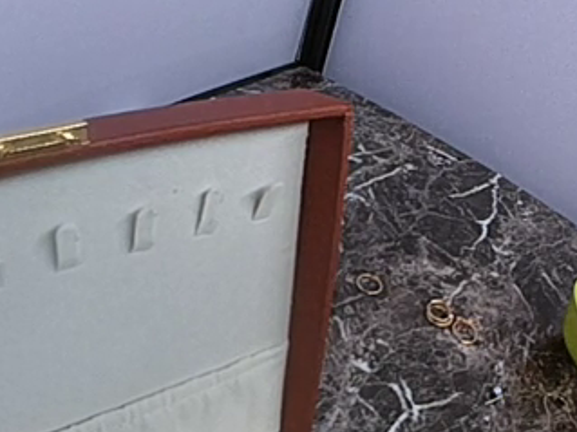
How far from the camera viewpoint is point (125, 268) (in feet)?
0.677

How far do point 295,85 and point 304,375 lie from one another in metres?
0.552

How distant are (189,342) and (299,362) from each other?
0.059m

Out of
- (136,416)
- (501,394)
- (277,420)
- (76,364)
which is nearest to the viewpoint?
(76,364)

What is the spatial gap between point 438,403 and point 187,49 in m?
0.461

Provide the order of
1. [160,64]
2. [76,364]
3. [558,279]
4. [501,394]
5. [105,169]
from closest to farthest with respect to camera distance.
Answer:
[105,169], [76,364], [501,394], [558,279], [160,64]

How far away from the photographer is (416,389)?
1.382 ft

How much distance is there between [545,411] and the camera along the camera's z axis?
0.435m

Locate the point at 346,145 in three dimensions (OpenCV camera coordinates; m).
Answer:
(0.021, -0.026, 0.225)

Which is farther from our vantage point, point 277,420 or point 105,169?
point 277,420

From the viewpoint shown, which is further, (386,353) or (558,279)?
(558,279)

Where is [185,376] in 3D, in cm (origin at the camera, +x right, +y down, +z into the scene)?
(-4.1, 6.5, 24.4)

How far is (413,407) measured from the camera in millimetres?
406

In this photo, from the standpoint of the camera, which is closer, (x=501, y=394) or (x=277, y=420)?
(x=277, y=420)

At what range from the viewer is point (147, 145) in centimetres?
18.4

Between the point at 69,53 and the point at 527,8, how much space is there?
0.529m

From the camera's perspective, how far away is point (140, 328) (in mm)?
219

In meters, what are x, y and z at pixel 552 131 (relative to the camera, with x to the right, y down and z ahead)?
(0.336, -0.113, 0.741)

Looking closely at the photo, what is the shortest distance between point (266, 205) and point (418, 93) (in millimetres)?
653

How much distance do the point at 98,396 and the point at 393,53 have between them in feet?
2.354

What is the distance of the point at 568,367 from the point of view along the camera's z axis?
48.2 centimetres

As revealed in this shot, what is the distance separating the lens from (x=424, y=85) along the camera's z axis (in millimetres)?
828

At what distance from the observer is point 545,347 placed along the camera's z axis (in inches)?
19.43
